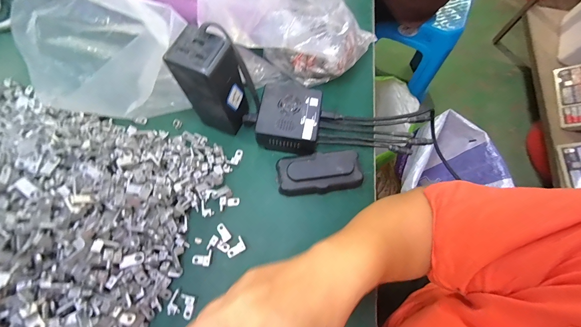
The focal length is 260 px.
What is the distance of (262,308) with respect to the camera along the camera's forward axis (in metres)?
0.16

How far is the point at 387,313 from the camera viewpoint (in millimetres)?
367

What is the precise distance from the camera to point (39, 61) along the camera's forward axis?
0.924 feet

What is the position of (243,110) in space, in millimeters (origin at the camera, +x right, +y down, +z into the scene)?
(-64, -73, 349)

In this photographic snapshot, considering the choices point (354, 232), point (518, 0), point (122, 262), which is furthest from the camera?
point (518, 0)

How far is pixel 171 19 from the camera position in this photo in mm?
322

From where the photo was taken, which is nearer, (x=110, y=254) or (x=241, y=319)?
(x=241, y=319)

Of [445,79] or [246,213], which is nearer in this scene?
[246,213]

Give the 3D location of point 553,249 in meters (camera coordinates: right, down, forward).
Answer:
(0.161, 0.052, 0.156)

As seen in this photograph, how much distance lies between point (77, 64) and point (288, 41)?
25.1 centimetres

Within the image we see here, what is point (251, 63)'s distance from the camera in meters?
0.37

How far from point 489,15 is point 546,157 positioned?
2.895 ft

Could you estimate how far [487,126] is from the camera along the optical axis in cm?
135.2

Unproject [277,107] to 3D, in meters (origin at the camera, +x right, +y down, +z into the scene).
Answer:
(-0.017, -0.070, 0.321)

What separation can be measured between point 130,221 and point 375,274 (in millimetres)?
248

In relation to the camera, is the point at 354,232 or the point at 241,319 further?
the point at 354,232

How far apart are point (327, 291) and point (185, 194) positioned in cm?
20.9

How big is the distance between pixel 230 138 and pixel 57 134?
208mm

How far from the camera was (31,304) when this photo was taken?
216mm

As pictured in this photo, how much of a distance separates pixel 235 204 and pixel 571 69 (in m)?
1.31

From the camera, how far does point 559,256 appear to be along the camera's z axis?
0.501ft

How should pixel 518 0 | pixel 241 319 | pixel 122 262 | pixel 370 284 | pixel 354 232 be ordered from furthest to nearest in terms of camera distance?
pixel 518 0
pixel 122 262
pixel 354 232
pixel 370 284
pixel 241 319

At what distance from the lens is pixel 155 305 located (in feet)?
0.92
